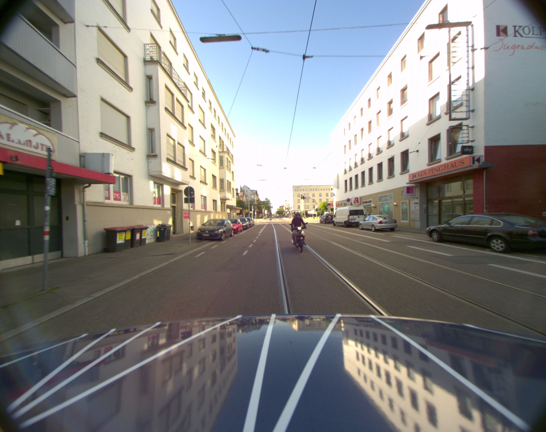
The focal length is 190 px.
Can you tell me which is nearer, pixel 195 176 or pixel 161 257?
pixel 161 257

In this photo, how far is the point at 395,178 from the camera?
1951 centimetres

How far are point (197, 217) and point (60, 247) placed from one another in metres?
11.7

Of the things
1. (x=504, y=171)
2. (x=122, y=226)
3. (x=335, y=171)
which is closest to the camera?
(x=122, y=226)

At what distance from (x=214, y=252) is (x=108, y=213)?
507cm

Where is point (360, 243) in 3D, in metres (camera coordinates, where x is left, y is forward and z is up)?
(-4.80, 10.64, -1.43)

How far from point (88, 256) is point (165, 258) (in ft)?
10.1

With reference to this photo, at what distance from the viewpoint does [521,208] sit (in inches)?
444

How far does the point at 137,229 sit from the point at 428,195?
818 inches

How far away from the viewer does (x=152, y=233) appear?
11.3 m

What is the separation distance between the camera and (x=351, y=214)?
852 inches

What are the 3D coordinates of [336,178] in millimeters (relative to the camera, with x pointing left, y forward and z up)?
(-11856, 36165, 7495)

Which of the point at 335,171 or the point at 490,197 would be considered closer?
the point at 490,197

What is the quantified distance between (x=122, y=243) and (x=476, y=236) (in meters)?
15.2

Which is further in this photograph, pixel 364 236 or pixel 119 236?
pixel 364 236

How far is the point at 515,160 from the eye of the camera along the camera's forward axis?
11.2m

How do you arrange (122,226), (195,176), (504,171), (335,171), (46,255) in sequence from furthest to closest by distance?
(335,171) → (195,176) → (504,171) → (122,226) → (46,255)

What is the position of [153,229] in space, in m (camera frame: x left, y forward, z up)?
(7.22, 11.50, -0.65)

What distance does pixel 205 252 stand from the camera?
9.27 metres

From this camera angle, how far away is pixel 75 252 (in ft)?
23.9

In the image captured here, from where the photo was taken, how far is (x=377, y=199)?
2286 cm

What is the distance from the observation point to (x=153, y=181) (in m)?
12.1

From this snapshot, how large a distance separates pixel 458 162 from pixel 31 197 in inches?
814
